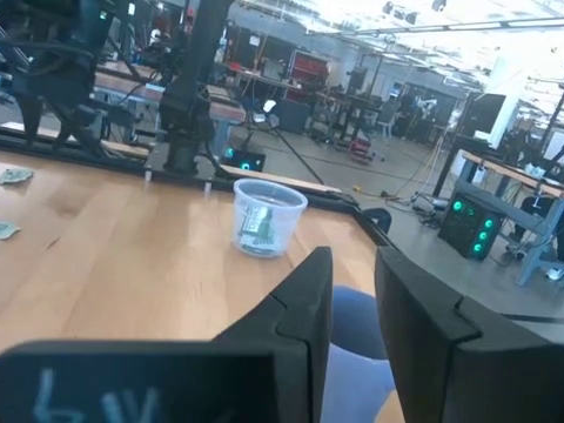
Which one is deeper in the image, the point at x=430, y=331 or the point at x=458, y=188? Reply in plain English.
The point at x=458, y=188 is further.
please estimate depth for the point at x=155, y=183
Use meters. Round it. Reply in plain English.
0.68 m.
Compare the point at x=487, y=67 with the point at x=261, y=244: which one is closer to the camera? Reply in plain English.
The point at x=261, y=244 is nearer the lens.
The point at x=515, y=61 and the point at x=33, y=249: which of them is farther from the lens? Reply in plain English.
The point at x=515, y=61 lies farther out.
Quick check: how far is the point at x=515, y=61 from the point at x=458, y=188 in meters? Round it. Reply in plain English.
1.97 m or so.
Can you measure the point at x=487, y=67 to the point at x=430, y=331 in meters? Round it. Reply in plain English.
Around 5.38 m.
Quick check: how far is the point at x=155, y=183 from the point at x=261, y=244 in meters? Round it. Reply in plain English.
0.27 m
